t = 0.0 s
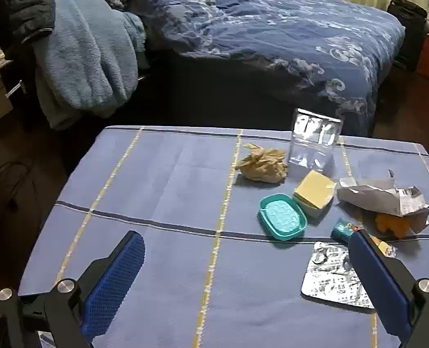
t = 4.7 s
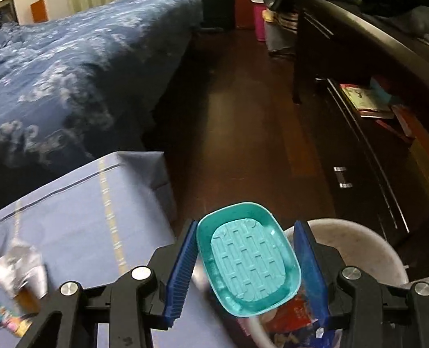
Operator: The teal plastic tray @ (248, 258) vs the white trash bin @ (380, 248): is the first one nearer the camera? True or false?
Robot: true
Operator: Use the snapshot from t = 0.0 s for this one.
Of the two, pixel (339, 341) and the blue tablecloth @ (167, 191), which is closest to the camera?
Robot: pixel (339, 341)
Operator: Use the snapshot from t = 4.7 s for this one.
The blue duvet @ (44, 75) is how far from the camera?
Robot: I'd say 44.9 cm.
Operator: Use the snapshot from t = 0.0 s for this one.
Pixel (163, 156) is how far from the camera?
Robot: I'd estimate 34.5 cm.
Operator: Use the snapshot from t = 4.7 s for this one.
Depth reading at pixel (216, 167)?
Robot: It's about 102.4 cm away.
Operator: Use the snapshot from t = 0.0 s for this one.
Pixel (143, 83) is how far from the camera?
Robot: It's about 72.4 cm away.
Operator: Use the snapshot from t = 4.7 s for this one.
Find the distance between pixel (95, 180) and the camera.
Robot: I'd estimate 31.7 cm.
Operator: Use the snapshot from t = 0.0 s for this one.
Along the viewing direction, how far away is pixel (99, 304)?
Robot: Close to 6.9 cm.
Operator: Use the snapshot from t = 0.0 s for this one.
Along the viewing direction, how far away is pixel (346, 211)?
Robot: Looks like 26.0 cm.
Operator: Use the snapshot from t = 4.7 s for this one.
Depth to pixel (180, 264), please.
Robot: I'd say 8.7 cm.
